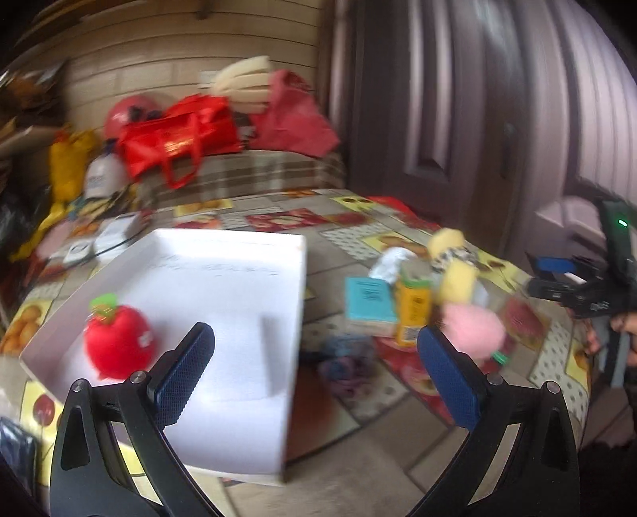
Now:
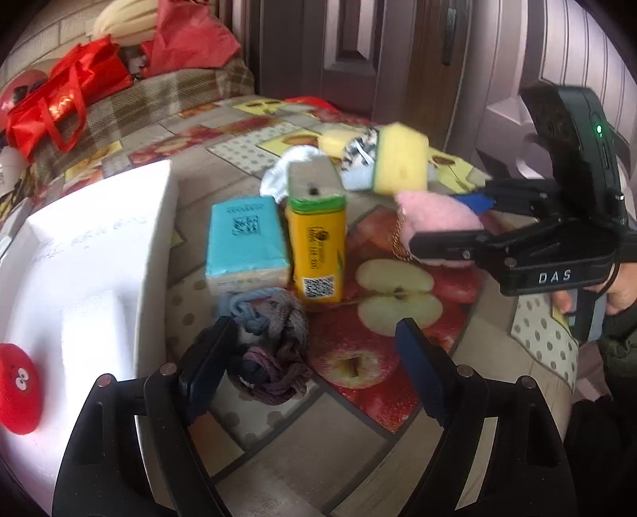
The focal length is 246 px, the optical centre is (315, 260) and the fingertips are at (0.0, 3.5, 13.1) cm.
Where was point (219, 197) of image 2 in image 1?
[337, 273]
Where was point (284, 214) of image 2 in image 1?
[392, 292]
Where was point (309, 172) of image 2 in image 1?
[410, 265]
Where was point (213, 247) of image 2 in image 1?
[352, 303]
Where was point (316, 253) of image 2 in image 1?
[415, 311]
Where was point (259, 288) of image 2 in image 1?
[376, 332]
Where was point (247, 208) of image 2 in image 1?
[370, 284]
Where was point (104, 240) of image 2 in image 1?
[240, 277]
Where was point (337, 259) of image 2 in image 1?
[425, 316]
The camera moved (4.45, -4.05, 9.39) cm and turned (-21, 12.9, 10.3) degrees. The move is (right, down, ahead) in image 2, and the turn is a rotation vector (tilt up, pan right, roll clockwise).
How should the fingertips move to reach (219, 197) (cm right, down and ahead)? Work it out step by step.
Same point in image 1: (337, 273)
Lens distortion: too large to triangulate
Depth ≈ 23.0 cm
Right of the camera ≈ -9.7 cm
Down from the camera ≈ -6.3 cm
From the fingertips = (right, down, depth) - fingertips = (-9.7, -6.3, 23.0) - (0.0, 3.5, 13.1) = (-9.7, -9.8, 9.9) cm
Between the fingers? no
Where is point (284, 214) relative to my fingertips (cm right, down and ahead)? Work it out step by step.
Same point in image 1: (392, 292)
Lens distortion: too large to triangulate
Depth ≈ 17.8 cm
Right of the camera = (x - centre x) · depth / focal length = (284 - 315) · 17.8 / 246 = -2.2 cm
Down from the camera = (y - centre y) · depth / focal length = (214 - 260) · 17.8 / 246 = -3.3 cm
From the fingertips = (right, down, depth) - fingertips = (-2.2, -3.3, 17.8) - (0.0, 3.5, 13.1) = (-2.2, -6.8, 4.7) cm
Between the fingers? no
